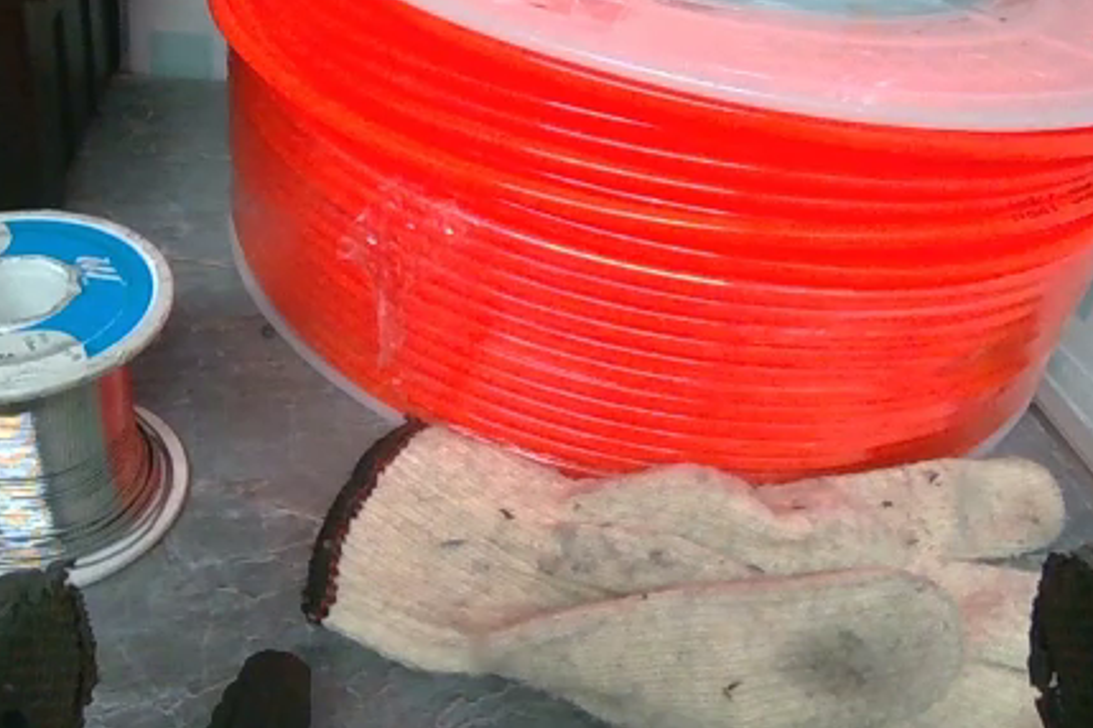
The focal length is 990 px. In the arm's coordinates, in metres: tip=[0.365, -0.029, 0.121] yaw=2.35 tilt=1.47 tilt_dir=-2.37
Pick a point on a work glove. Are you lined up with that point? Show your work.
Work glove: at (709, 594)
Spot straight below the gripper: below the picture
Offset right in the picture ~ 0.050 m
Offset up in the picture ~ 0.080 m
Picture right, in the arm's axes = (cos(yaw), sin(yaw)) = (cos(2.35), sin(2.35)) = (-0.703, 0.711)
Picture up, in the arm's axes = (-sin(yaw), cos(yaw)) = (-0.711, -0.703)
Move = offset right * picture right + offset up * picture up = 0.050 * (-0.703, 0.711) + 0.080 * (-0.711, -0.703) = (-0.092, -0.021) m
Goal = tip + move = (0.365, -0.029) + (-0.092, -0.021) = (0.273, -0.050) m
Distance to move = sqrt((-0.092)**2 + (-0.021)**2) = 0.094 m
Lined up (within 0.02 m)? 0.094 >= 0.02, so no
